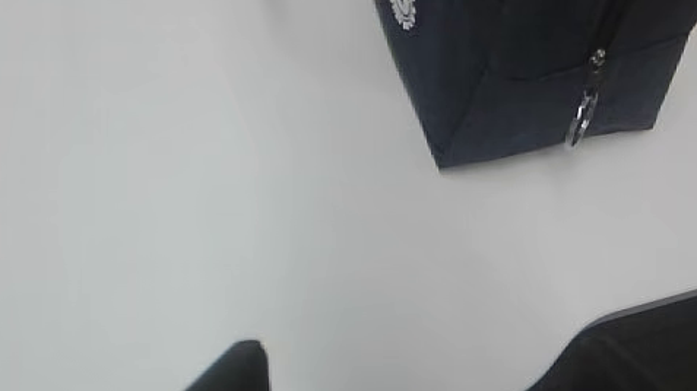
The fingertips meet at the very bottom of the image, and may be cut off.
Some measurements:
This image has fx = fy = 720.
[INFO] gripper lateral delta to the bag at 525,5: right by 3.8 centimetres
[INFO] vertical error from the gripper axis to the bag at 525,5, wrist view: up by 4.6 centimetres
